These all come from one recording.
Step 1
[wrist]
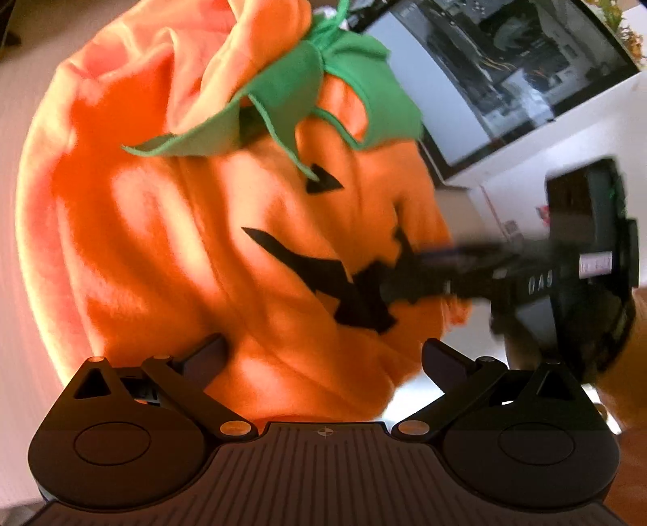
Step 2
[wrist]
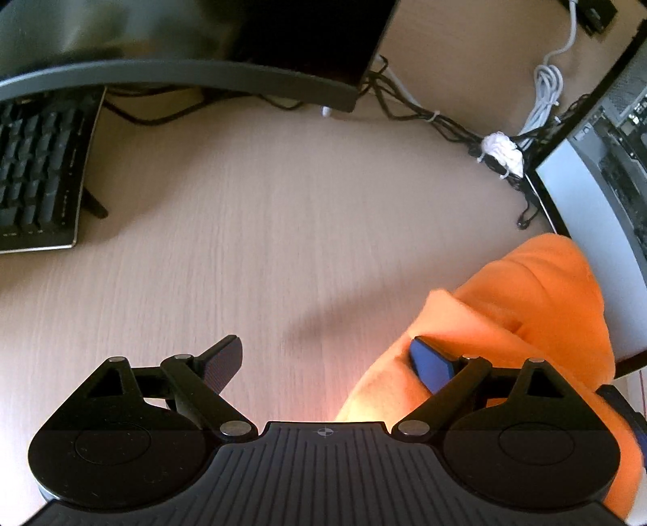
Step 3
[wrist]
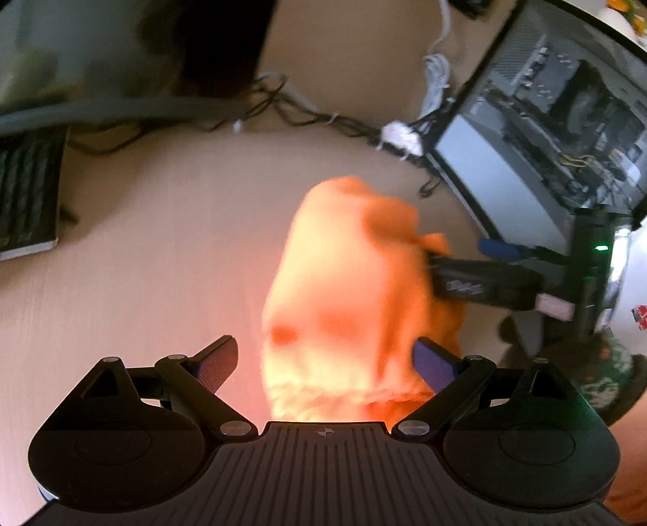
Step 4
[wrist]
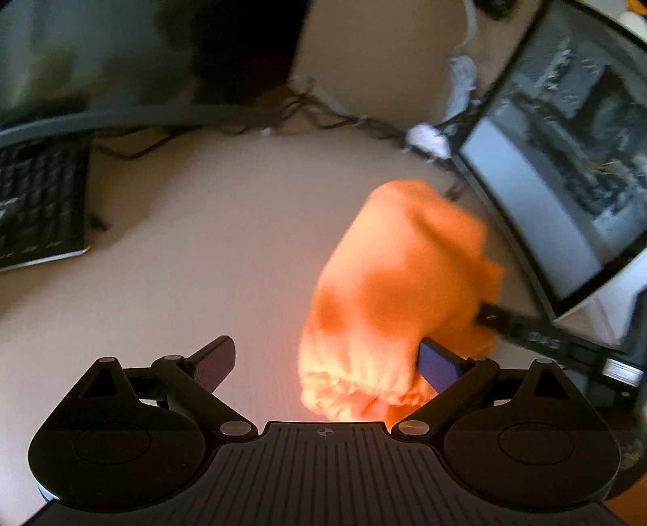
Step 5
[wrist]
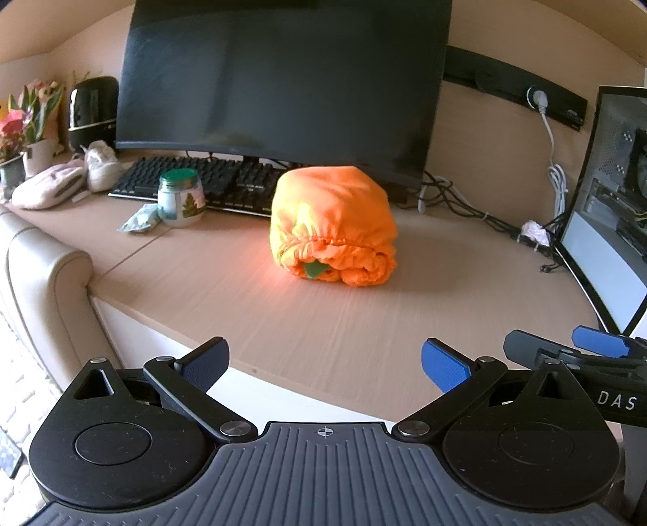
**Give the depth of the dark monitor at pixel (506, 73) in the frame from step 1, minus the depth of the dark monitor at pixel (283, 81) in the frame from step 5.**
-0.113 meters.

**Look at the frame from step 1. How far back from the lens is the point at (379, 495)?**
0.042 meters.

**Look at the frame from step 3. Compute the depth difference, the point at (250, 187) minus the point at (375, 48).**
-0.059 meters.

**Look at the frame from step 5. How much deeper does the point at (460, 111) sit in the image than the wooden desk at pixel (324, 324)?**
0.220 meters.

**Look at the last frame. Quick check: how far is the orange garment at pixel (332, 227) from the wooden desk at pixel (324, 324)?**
0.107 meters.

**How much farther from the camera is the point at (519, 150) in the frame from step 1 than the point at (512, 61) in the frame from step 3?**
0.078 meters.

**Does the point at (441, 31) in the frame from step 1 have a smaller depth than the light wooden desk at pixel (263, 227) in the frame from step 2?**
No.

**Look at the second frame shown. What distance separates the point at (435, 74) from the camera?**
0.321 meters.

